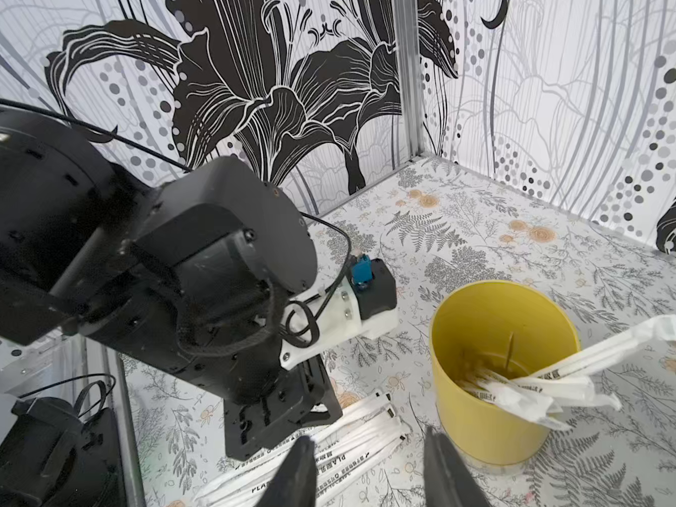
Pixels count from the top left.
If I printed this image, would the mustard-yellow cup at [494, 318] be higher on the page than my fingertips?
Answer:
Yes.
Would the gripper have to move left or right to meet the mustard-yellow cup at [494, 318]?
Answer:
Right, judging by the image.
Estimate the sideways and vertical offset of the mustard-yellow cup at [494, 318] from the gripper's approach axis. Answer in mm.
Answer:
Go 122 millimetres right and 115 millimetres down.
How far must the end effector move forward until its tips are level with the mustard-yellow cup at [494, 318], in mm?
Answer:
219 millimetres from the fingertips.
